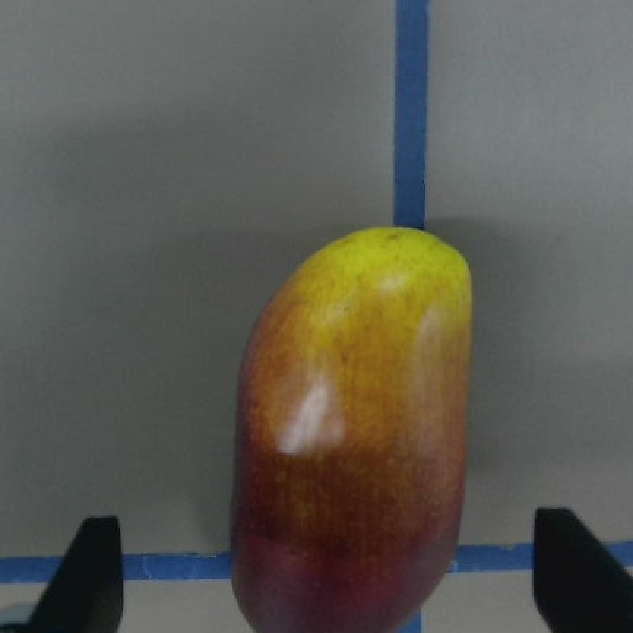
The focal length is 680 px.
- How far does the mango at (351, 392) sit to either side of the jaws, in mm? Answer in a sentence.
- The arm's lateral step to align the jaws with the mango at (351, 392) is 7 mm right.
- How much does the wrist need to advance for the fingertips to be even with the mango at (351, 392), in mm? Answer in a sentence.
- Counting only the direction the gripper points, the mango at (351, 392) is ahead of the jaw tips by 7 mm.
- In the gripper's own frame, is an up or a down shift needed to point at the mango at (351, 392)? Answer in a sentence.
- To aim directly at the mango at (351, 392), the end effector must shift, in its own frame, up.
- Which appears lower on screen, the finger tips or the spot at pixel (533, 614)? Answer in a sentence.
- In the picture, the spot at pixel (533, 614) appears lower than the finger tips.
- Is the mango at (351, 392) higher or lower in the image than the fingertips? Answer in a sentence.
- The mango at (351, 392) is higher in the image.
